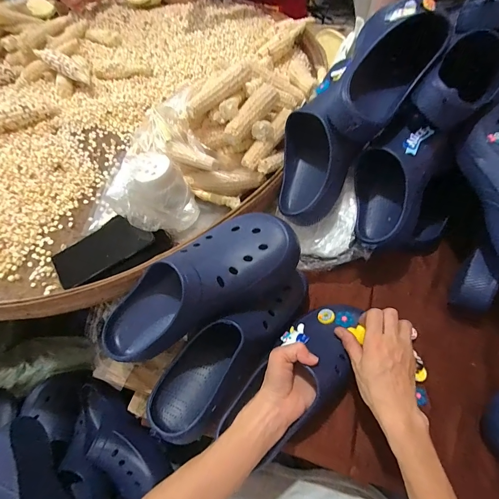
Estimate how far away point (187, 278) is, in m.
0.370
